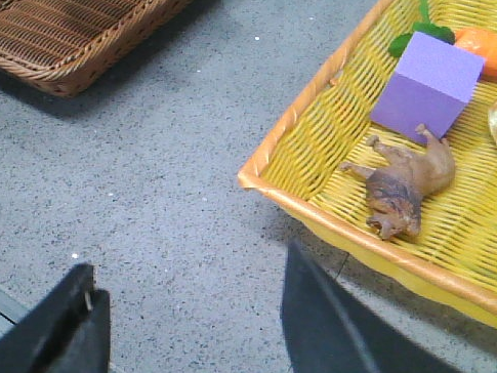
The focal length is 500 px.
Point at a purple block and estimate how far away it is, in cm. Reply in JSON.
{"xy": [426, 82], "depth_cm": 39.5}
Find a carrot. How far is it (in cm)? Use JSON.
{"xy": [488, 51], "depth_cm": 45.3}
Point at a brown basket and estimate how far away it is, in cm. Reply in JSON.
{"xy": [53, 22], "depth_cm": 58.5}
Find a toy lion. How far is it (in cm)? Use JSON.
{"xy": [406, 185], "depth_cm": 36.3}
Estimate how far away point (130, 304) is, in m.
0.362
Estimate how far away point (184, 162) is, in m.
0.449
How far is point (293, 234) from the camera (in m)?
0.392
